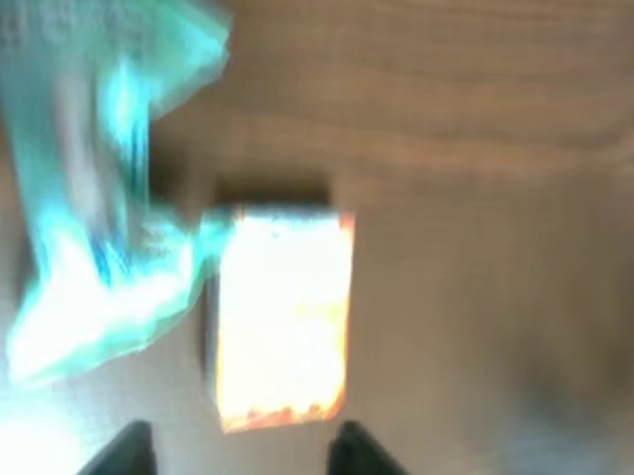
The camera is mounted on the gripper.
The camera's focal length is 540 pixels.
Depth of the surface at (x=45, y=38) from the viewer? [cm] 13.2 centimetres
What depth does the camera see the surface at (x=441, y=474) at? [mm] 287 millimetres
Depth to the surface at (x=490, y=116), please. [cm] 26.7 centimetres
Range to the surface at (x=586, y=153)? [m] 0.304 metres
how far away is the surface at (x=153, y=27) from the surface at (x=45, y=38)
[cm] 2.9 centimetres
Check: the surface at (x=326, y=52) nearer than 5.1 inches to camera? no
